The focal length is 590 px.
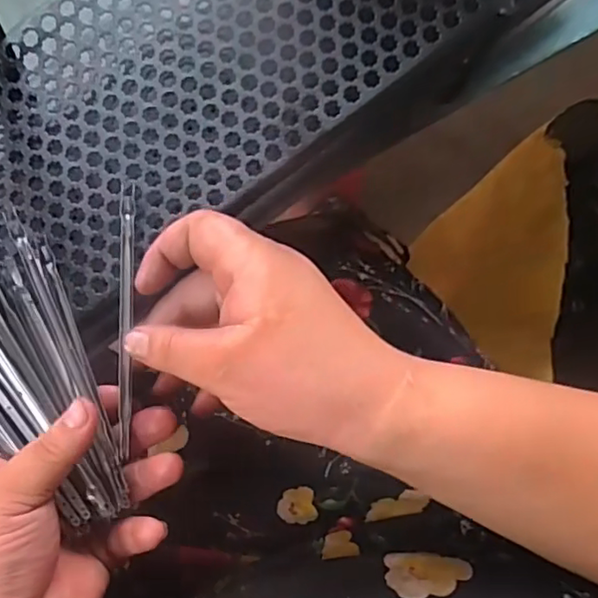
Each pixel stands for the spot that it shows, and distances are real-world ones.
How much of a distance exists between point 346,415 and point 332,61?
0.597 ft

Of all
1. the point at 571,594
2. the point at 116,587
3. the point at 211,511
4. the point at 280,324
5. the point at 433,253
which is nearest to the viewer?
the point at 280,324

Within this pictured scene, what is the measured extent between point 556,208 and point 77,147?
50.7 centimetres

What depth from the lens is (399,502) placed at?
0.336m

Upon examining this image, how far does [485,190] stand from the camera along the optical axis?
0.711 metres

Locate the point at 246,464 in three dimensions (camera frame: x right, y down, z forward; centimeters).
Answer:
(-3.2, 10.0, 34.3)

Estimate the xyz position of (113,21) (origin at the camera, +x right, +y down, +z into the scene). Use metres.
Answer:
(-0.097, -0.136, 0.320)

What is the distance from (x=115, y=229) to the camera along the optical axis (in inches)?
11.63

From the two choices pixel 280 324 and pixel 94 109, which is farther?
pixel 94 109

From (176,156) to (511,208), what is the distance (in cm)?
47.0

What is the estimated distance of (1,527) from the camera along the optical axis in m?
0.215

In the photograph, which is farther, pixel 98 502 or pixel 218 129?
pixel 218 129

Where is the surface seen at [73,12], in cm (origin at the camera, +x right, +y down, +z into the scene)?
(-11.7, -14.1, 31.7)

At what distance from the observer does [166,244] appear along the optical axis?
277 millimetres

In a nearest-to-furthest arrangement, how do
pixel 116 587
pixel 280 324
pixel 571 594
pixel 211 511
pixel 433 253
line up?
pixel 280 324 < pixel 571 594 < pixel 116 587 < pixel 211 511 < pixel 433 253

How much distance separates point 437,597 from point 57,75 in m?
0.316

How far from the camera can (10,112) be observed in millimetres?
303

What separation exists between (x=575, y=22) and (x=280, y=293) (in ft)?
0.995

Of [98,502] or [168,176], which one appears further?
[168,176]

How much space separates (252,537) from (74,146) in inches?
9.54

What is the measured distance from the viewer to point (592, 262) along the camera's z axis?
2.768ft

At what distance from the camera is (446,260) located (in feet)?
2.393

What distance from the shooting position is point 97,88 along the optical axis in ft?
1.024
